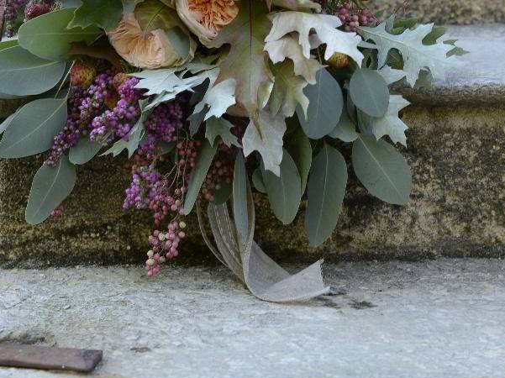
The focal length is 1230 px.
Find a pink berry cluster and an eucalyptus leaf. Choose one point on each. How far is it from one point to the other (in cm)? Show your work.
Pink berry cluster: at (98, 112), depth ≈ 99.0 cm
Eucalyptus leaf: at (325, 194), depth ≈ 99.3 cm
Gap in the image plane ≈ 19.4 cm
Depth gap = 99.3 − 99.0 = 0.3 cm
Straight-line distance = √(gap in the image plane² + depth gap²) = √(19.4² + 0.3²) = 19.4 cm
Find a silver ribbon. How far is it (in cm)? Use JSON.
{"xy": [257, 260], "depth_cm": 102.2}
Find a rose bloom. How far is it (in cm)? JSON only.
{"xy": [144, 44], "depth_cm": 95.9}
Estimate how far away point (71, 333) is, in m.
0.895
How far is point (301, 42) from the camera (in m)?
0.909
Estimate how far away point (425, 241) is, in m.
1.065
